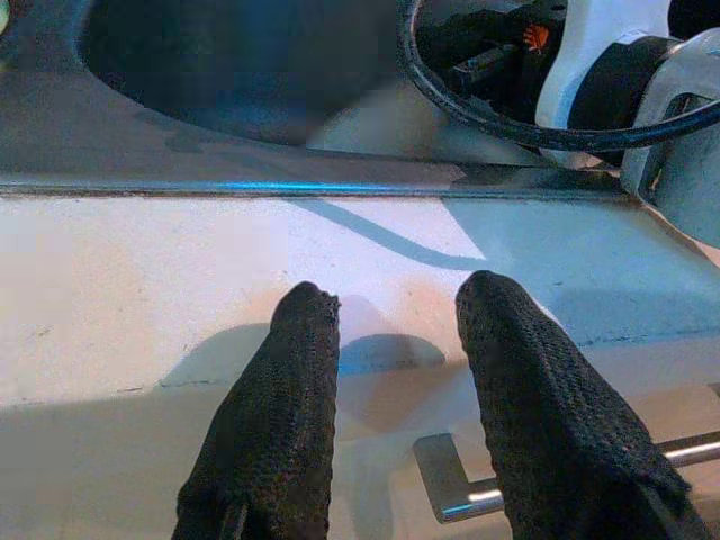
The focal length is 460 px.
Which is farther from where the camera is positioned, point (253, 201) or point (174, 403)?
point (253, 201)

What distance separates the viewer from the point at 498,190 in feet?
0.553

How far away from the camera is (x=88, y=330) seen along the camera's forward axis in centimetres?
10.0

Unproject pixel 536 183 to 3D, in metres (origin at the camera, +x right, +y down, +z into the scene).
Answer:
(0.069, -0.035, 0.176)

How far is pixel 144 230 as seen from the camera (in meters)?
0.121

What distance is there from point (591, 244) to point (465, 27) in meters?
0.107

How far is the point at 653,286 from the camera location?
14.6 cm

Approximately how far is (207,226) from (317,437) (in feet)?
0.260

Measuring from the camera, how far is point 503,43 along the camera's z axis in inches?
7.02

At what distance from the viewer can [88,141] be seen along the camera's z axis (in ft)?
0.476

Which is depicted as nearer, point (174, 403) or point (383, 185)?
point (174, 403)

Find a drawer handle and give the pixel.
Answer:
[474, 495]

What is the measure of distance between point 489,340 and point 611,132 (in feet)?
0.246

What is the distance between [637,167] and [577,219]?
0.026 meters

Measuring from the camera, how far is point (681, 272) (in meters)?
0.155

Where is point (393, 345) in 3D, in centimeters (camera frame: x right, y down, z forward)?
(0.8, 1.8, 11.5)

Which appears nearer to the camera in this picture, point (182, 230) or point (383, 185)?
point (182, 230)

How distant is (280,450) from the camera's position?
0.060m
